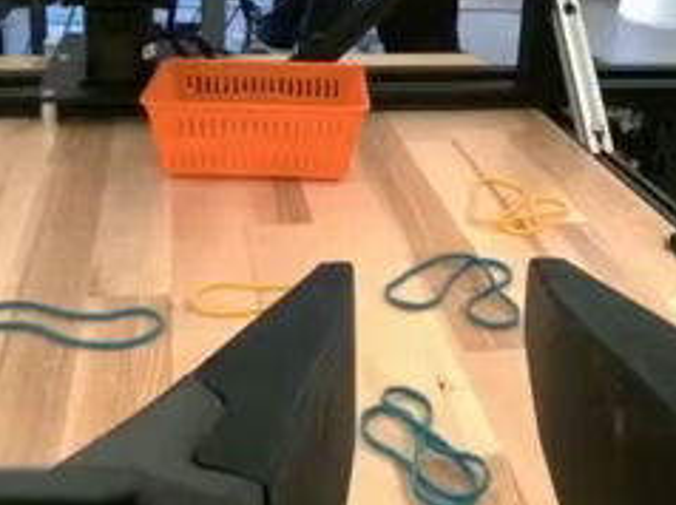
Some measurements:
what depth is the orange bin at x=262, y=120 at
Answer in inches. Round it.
24 in
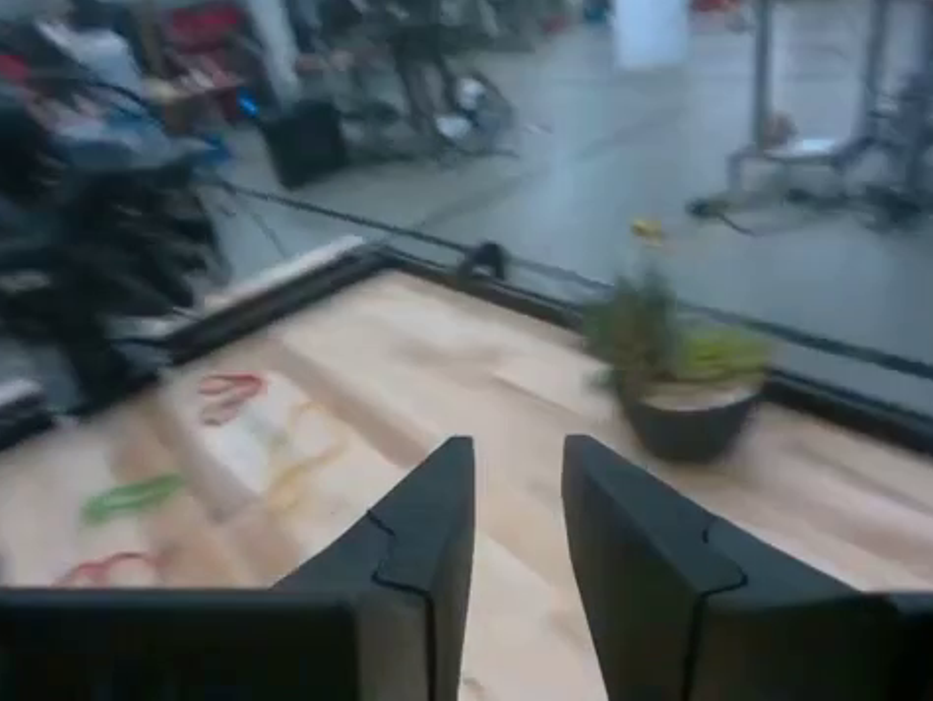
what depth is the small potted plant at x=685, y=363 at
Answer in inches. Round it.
16 in
